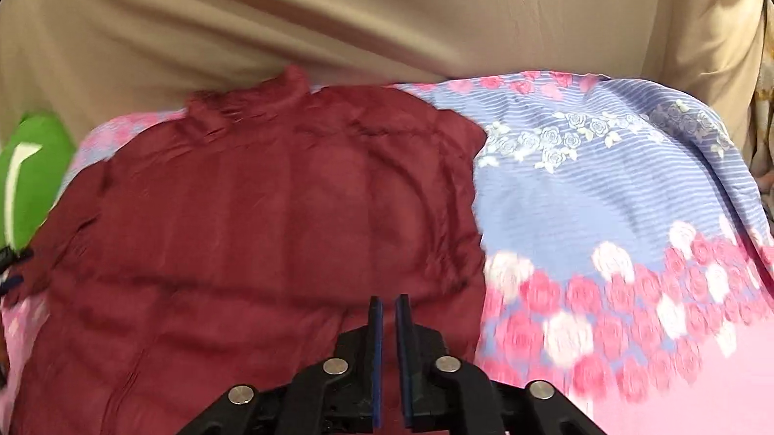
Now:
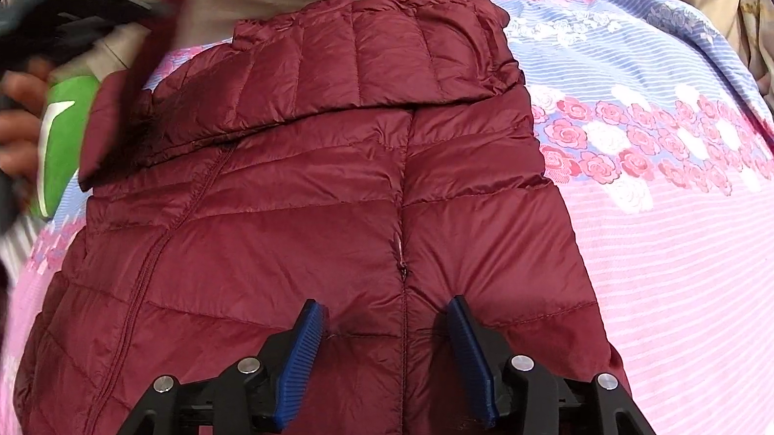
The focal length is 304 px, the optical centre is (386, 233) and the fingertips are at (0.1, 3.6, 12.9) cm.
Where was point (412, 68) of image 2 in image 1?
[348, 249]
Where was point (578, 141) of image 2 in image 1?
[531, 348]
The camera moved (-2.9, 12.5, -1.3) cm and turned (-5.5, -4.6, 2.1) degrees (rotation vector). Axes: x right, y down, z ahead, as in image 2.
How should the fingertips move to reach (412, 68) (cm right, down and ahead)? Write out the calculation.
Same point in image 1: (348, 249)
Lens distortion: too large to triangulate
Estimated depth ≈ 21.9 cm
Right of the camera ≈ 2.1 cm
Down from the camera ≈ -13.4 cm
From the fingertips = (right, down, depth) − fingertips = (2.1, -13.4, 21.9) − (0.1, 3.6, 12.9) = (2.0, -17.0, 9.0) cm
Is that point where the fingertips would close? no
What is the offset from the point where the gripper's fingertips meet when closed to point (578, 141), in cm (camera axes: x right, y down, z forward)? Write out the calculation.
Same point in image 1: (531, 348)
Lens distortion: too large to triangulate
Estimated depth ≈ 18.3 cm
Right of the camera ≈ 14.0 cm
Down from the camera ≈ -6.8 cm
From the fingertips = (right, down, depth) − fingertips = (14.0, -6.8, 18.3) − (0.1, 3.6, 12.9) = (13.9, -10.4, 5.4) cm
Is that point where the fingertips would close? no
